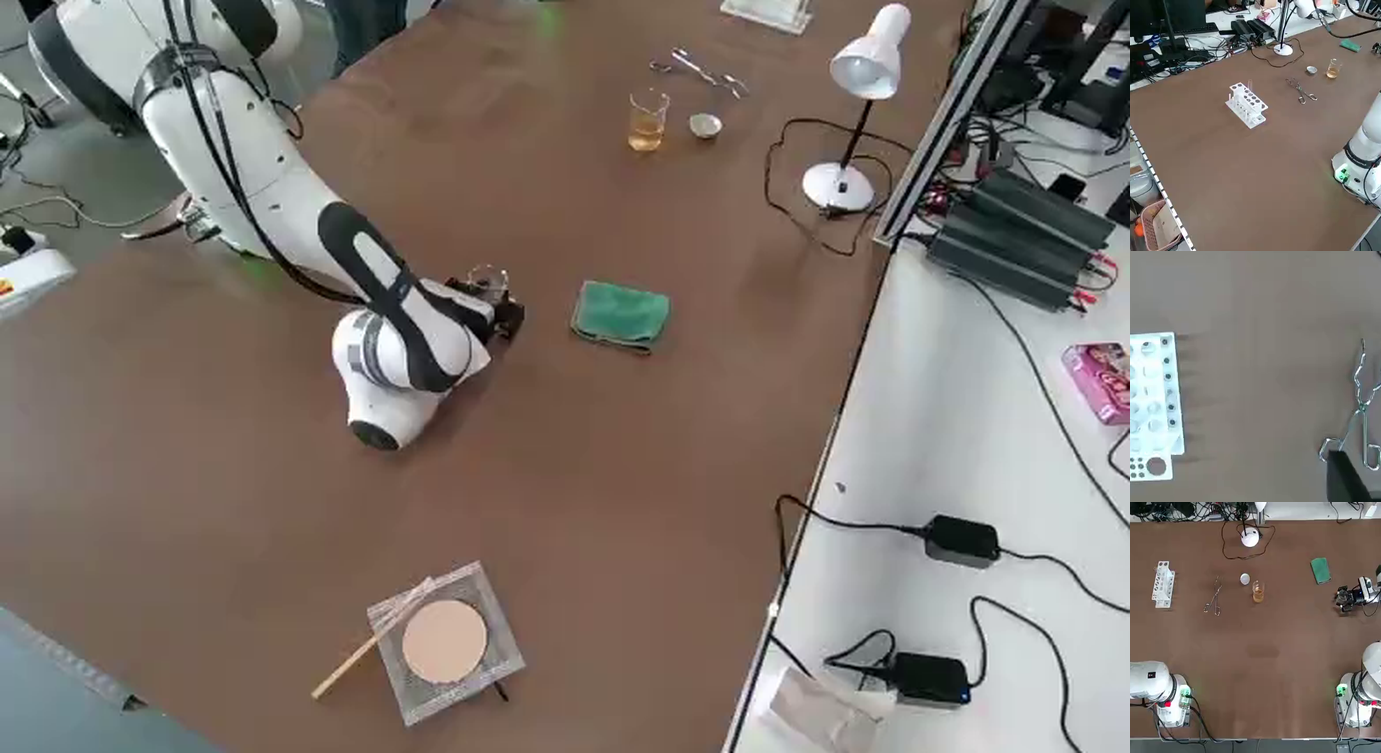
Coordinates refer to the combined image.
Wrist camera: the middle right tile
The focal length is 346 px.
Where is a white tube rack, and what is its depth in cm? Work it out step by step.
Pixel: (1145, 404)
Edge pixels: (1142, 334), (1153, 479)
Apparent span = √((1153 − 1142)² + (479 − 334)²) = 145 px
Physical span ≈ 22.6 cm
Distance = focal length × physical span / apparent span = 346 × 22.6 / 145 = 53.9 cm
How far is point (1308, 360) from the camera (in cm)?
59.7
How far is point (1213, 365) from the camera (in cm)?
60.2
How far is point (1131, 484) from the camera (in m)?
0.632
